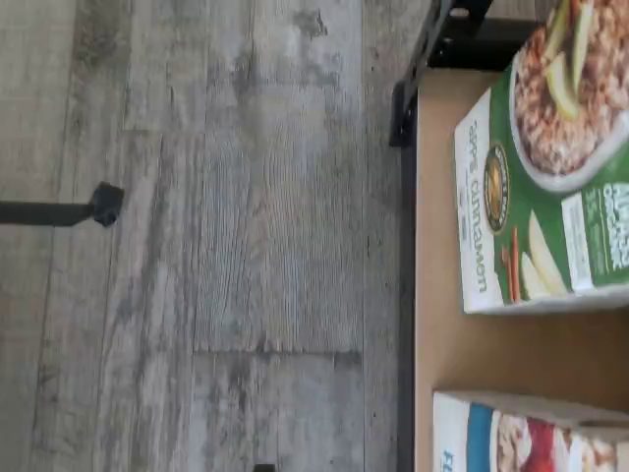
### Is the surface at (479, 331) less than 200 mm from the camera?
Nope.

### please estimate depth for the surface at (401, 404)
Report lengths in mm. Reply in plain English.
Depth: 453 mm.

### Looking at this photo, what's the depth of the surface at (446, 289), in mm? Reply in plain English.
The surface at (446, 289) sits about 395 mm away.

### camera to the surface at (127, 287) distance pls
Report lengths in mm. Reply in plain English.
Around 469 mm.

